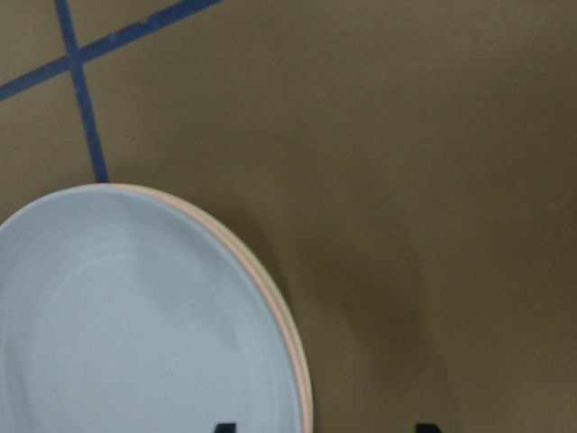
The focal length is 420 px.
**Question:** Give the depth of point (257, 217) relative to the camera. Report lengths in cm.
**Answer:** 23.4

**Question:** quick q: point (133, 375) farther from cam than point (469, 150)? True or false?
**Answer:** true

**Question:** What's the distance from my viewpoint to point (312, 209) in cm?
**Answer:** 22.5

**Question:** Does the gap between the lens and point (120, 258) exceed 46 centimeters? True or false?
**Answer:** false

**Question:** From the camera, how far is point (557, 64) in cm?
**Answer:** 18.8

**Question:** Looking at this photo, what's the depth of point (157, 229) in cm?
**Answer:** 22.1

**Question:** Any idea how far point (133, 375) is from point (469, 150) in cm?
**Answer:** 22.1

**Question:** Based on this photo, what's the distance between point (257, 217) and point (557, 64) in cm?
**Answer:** 16.3

